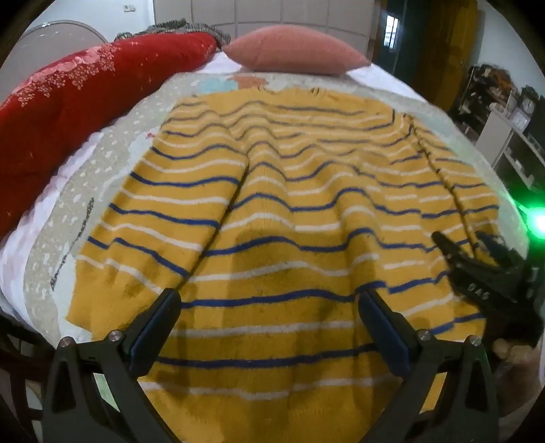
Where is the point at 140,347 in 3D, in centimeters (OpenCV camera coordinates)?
(-5.1, 4.9, 5.8)

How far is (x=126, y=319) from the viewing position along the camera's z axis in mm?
93

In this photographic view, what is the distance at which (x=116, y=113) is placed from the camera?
341 mm

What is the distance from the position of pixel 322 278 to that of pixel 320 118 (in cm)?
25.5

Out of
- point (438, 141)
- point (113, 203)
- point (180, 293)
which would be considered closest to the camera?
point (180, 293)

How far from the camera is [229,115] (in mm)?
283

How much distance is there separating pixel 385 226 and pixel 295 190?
8.6cm

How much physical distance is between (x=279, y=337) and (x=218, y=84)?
0.51m

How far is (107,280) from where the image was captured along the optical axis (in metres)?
0.11

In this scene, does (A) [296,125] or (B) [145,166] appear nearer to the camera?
(B) [145,166]

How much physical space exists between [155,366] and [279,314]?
86mm

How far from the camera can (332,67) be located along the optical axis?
47.3 cm

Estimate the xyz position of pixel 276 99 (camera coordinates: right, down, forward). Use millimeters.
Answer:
(8, -218, 329)

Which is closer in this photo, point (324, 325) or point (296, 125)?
point (324, 325)

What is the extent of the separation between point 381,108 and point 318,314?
1.273 feet

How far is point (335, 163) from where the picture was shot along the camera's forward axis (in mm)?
189

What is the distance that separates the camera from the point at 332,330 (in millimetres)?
110

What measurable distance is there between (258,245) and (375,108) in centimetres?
35.6

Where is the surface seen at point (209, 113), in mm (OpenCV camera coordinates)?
(-85, -147, 249)

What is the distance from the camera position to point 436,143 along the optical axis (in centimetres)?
26.1

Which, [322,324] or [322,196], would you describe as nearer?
[322,324]

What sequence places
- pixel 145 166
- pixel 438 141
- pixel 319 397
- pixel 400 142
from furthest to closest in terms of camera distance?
pixel 438 141, pixel 400 142, pixel 145 166, pixel 319 397

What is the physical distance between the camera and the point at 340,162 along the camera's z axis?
0.19 metres
